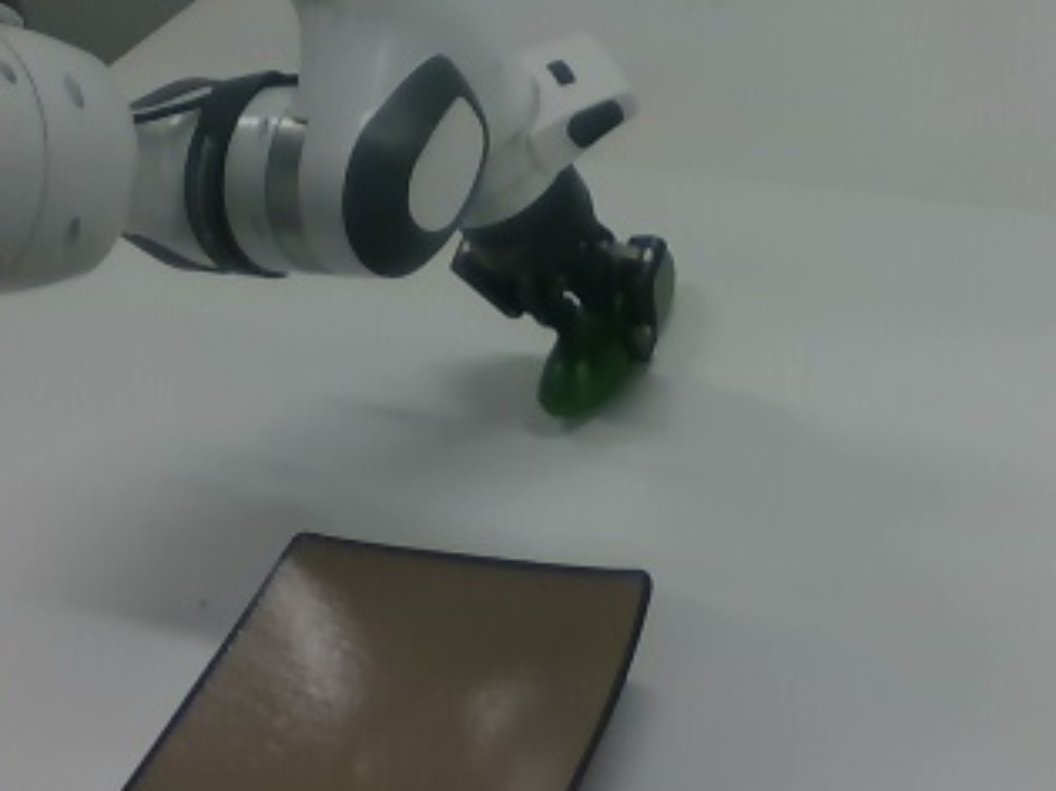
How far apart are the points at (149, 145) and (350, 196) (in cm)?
11.2
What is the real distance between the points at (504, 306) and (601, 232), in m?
0.10
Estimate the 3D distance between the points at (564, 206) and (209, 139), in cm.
21.6
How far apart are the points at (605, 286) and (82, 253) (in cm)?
45.3
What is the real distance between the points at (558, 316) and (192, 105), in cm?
30.7
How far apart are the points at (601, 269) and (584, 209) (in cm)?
4.1
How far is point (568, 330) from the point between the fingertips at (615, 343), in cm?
3.1
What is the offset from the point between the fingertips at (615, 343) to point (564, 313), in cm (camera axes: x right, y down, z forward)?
-3.1, -1.9, -1.1
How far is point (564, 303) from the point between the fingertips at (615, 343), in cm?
4.1
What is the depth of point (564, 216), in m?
1.13
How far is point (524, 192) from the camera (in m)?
1.09
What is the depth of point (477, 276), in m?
1.22
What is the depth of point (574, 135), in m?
1.09
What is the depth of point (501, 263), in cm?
114.0
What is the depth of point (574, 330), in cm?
125.7
